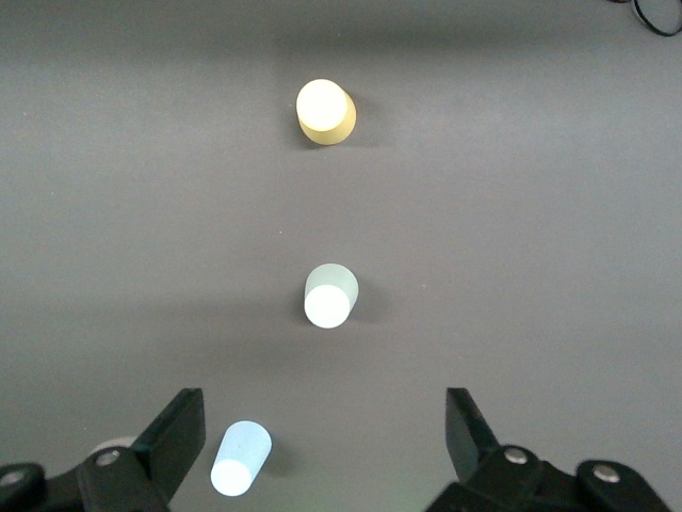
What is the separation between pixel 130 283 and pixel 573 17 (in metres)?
0.698

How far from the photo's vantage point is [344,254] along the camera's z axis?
0.582 meters

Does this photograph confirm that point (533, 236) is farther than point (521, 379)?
No

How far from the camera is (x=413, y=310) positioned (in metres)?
0.593

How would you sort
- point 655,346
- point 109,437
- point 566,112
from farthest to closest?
point 109,437 → point 655,346 → point 566,112

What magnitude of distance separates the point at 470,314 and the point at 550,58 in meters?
0.353

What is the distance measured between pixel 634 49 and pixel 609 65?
0.113 feet

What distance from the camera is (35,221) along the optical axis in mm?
593

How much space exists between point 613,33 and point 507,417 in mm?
541

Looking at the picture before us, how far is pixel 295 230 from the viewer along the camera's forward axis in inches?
22.78

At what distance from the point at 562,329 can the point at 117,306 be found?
2.140 feet

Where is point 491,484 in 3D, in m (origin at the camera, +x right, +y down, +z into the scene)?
(0.034, 0.052, 0.094)

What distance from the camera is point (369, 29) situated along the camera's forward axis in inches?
20.69

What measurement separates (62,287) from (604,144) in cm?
79.2

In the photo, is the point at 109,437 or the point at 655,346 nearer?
the point at 655,346

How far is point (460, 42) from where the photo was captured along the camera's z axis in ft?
1.718

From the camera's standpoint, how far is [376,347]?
60.6 cm

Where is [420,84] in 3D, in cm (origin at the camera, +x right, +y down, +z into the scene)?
(10.0, -22.5, 53.5)

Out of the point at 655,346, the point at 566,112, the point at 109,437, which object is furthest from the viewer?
the point at 109,437

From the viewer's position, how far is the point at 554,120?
21.10 inches

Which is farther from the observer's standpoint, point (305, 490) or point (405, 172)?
point (305, 490)

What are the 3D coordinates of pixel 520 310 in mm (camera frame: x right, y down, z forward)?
(252, 76, 586)

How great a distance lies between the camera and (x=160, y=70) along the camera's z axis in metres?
0.546
